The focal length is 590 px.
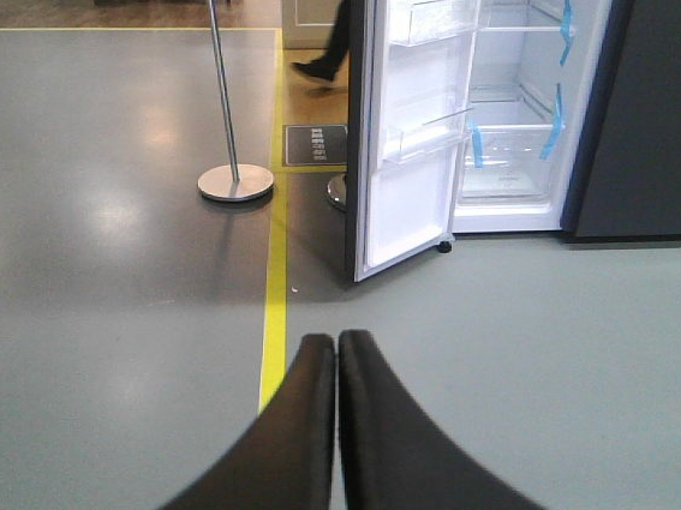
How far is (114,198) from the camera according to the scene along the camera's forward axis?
206.9cm

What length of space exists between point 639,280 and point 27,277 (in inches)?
67.32

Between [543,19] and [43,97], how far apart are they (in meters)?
2.412

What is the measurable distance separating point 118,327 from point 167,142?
1.201 metres

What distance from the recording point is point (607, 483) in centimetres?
113.9

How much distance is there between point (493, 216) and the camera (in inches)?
71.78

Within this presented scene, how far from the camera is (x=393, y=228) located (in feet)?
5.169

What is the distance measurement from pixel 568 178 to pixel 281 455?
6.059 feet

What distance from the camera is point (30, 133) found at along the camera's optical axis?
257.2cm

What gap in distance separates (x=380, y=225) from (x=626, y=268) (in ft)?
2.462

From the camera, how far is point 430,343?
145.0 cm

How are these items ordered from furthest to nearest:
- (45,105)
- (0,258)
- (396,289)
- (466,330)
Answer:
(45,105) > (0,258) > (396,289) > (466,330)

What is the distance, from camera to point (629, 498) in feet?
3.651

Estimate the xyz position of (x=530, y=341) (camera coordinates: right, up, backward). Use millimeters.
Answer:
(458, -208, -1460)

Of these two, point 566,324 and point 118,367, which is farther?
point 566,324

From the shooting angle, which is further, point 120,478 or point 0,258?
point 0,258

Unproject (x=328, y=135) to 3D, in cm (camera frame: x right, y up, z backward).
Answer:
(-5.3, 52.7, -257.9)

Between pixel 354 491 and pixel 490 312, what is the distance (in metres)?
1.515

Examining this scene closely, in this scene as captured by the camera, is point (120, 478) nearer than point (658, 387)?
Yes

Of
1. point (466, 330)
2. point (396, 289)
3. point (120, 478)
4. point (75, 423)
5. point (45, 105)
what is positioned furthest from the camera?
point (45, 105)

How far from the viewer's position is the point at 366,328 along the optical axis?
149.4 cm

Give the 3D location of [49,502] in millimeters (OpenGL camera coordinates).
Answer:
(-525, -446, -1100)

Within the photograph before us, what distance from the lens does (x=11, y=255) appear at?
1778 millimetres
